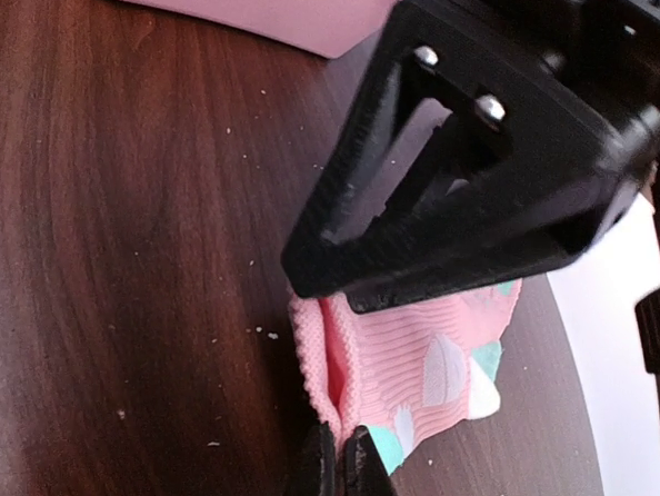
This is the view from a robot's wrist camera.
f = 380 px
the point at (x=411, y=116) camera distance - 0.093 meters.
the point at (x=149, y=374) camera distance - 0.110 meters.
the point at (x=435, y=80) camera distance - 0.079 meters.
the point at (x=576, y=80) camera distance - 0.059 meters.
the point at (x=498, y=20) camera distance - 0.065 meters.
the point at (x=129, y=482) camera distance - 0.089 meters.
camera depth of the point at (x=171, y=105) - 0.158 meters.
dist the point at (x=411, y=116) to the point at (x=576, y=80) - 0.044 meters.
